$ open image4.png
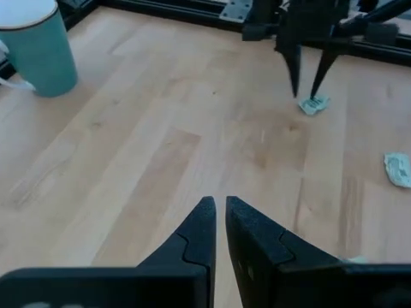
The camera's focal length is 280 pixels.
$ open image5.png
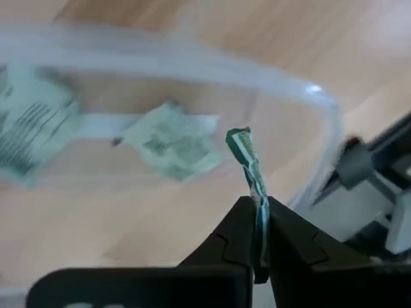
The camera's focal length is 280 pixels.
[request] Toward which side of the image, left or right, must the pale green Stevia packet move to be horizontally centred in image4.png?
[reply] left
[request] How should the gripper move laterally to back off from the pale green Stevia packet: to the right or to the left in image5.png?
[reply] right
